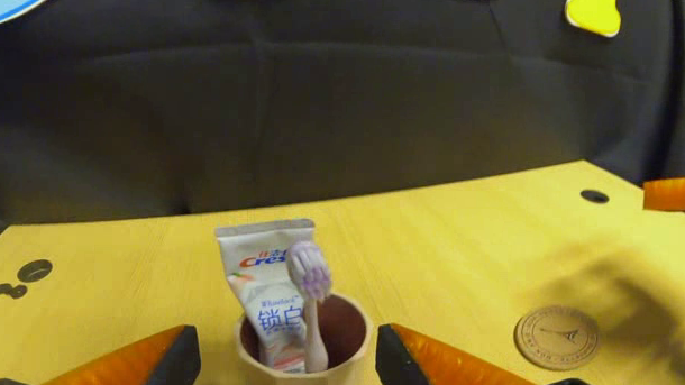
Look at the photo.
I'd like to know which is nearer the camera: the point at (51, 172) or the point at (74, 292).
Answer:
The point at (74, 292)
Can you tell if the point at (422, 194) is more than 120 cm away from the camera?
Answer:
Nope
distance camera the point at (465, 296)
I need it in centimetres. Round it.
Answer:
33 cm
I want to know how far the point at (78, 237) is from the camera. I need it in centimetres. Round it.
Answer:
40 cm
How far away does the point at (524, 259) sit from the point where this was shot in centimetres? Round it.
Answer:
39 cm
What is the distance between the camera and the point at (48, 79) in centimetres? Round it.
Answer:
29 cm
